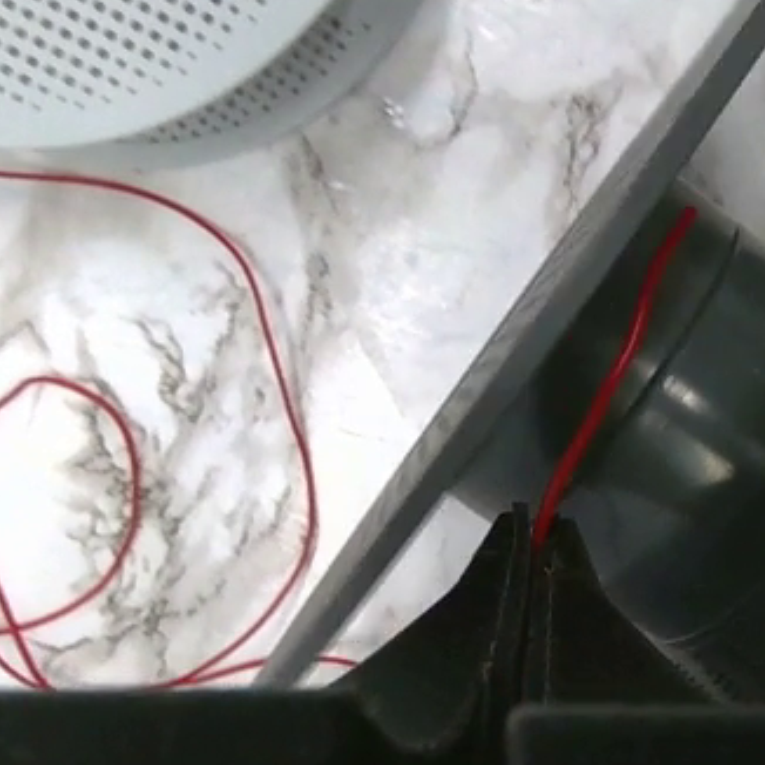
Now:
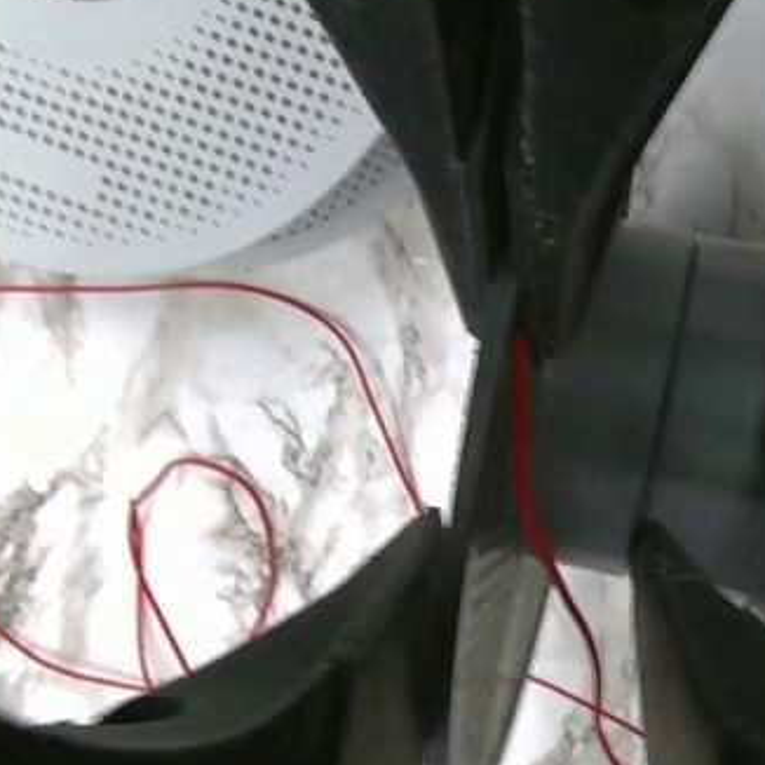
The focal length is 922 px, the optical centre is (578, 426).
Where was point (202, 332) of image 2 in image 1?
[79, 235]
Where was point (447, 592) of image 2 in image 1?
moved
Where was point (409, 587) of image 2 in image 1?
on the gripper
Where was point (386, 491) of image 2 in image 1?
[273, 435]
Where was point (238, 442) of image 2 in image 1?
[108, 364]
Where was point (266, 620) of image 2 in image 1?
[123, 567]
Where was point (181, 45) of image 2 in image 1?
out of view
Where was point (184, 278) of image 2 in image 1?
[63, 170]
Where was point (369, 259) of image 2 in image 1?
[281, 176]
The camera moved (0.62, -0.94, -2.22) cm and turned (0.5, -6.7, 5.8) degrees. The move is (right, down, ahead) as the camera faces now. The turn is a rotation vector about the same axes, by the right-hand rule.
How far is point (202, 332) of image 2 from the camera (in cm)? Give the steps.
In image 1: (79, 235)
Lens distortion: small
Corrected for the turn = (79, 235) rotated by (-0.5, 6.7, -5.8) degrees = (196, 297)
Parallax in y = 297 - 332 = -35 px
Pixels from centre = 297 - 426 = -129 px
Depth = (focal length * move down - pixels from centre * move ahead) / parallax = (922 * (-0.94) - (-129) * (-2.22)) / (-35) = (-866.68 - 286.38) / (-35) = -1153.06 / (-35) = 32.9 cm
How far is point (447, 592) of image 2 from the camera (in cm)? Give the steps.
In image 1: it moved, so can't triangulate
Depth ≈ 12.9 cm
